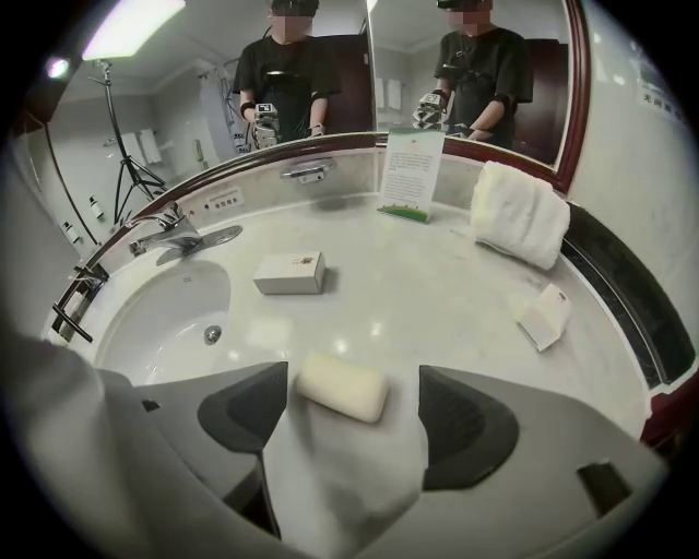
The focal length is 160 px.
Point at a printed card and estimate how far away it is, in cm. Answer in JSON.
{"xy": [412, 174], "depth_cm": 22.3}
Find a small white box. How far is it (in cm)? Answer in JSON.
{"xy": [288, 274], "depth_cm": 15.0}
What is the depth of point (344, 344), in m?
0.13
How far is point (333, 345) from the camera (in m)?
0.13
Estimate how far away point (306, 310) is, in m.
0.15
